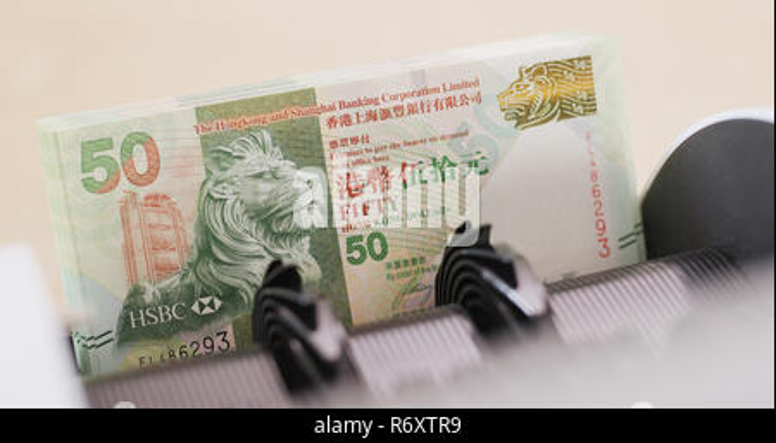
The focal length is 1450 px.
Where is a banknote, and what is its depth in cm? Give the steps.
Pixel: (333, 190)
Endpoints: (59, 247), (623, 133)
Apparent size = sqrt((623 - 59)^2 + (247 - 133)^2) = 575 px
True size ≈ 14.6 cm
Distance = focal length * true size / apparent size = 1450 * 14.6 / 575 = 36.8 cm
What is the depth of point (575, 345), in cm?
32.9
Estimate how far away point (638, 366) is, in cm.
32.9
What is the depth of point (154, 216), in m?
0.360
